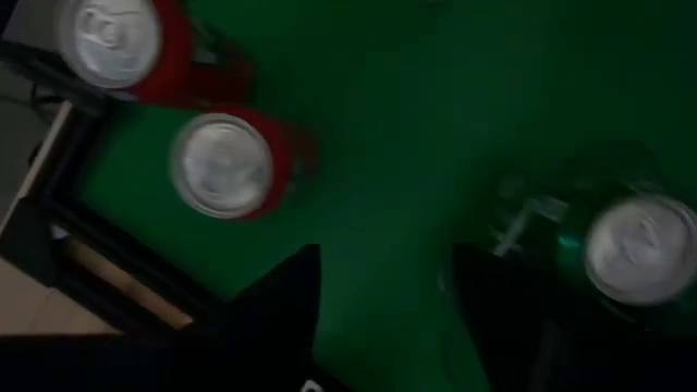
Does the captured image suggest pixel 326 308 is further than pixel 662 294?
Yes

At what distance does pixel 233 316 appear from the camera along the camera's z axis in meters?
0.06

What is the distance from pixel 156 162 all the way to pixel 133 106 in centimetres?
5.2

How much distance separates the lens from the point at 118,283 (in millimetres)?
332

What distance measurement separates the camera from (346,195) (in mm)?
304

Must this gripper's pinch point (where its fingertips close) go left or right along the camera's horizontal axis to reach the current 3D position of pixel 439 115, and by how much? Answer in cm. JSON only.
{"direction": "right", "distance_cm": 6.2}

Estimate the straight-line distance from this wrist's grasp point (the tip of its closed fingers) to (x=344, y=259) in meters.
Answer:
0.21

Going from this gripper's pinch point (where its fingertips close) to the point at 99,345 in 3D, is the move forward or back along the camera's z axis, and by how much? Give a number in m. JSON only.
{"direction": "back", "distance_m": 0.074}

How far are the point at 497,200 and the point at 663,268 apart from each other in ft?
0.45

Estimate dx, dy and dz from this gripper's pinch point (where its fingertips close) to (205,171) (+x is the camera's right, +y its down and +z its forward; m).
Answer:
(-0.085, -0.033, 0.070)

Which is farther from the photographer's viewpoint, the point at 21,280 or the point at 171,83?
the point at 21,280

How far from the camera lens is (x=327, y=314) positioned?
32.4 centimetres

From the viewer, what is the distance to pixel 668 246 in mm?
164

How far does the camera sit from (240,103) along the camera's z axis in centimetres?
28.5

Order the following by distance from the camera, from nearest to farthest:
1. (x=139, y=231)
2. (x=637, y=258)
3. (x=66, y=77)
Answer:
1. (x=637, y=258)
2. (x=66, y=77)
3. (x=139, y=231)

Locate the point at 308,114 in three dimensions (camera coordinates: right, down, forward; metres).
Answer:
(-0.035, -0.071, 0.296)

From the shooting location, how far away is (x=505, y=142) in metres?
0.29

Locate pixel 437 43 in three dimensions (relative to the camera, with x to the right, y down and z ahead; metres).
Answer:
(0.069, -0.124, 0.279)

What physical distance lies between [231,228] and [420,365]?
0.704ft

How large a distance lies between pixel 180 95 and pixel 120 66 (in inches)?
1.33

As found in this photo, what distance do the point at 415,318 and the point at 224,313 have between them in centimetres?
27.8

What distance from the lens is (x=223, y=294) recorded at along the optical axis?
0.33 metres

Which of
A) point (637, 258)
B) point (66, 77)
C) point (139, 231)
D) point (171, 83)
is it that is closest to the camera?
point (637, 258)

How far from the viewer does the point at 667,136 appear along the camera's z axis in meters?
0.28

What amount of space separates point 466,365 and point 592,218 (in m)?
0.21

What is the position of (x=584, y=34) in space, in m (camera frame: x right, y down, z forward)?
(0.181, -0.128, 0.270)
